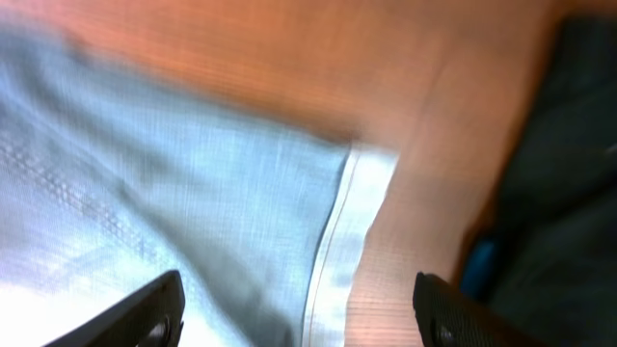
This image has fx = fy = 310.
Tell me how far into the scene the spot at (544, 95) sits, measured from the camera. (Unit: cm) 24.7 centimetres.
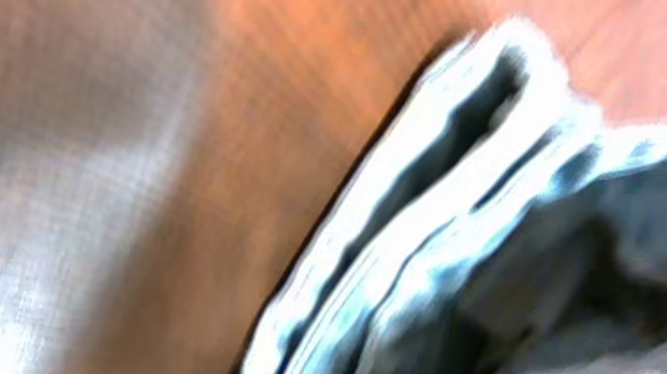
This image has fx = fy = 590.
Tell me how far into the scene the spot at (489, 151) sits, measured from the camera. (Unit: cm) 15.5 centimetres.
